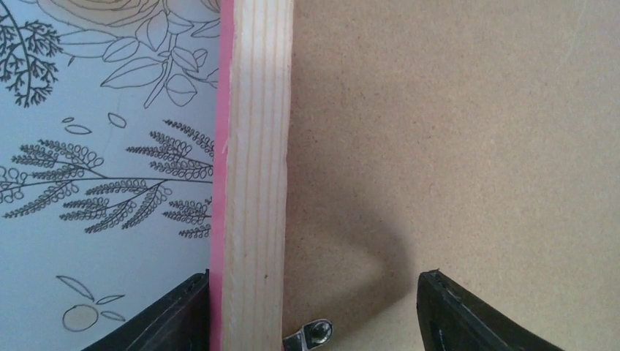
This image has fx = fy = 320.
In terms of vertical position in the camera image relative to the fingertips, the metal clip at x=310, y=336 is further down.
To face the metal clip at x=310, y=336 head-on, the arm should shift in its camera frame down.
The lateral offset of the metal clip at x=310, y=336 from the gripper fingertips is 0.2 centimeters left.
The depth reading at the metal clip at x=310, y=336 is 10.6 centimeters.
